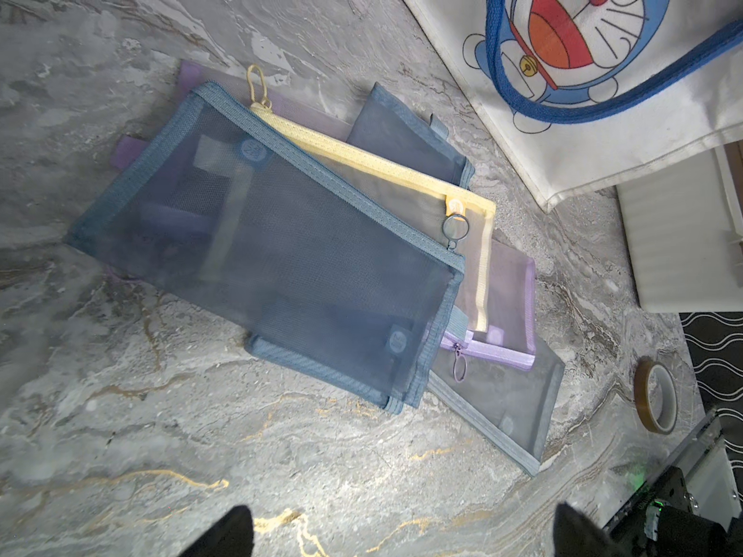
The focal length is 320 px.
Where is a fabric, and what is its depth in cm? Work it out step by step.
Pixel: (228, 219)
Edges: (239, 324), (331, 171)
Span in pixels = √((331 − 239)² + (324 − 171)²) = 179 px
Actual span ≈ 11.2 cm
Depth = focal length × actual span ÷ span in pixels = 320 × 11.2 ÷ 179 = 20.0 cm
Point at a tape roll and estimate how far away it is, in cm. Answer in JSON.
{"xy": [653, 373], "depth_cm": 44.3}
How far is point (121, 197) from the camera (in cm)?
17.6
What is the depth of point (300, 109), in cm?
23.4
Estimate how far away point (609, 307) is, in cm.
43.4
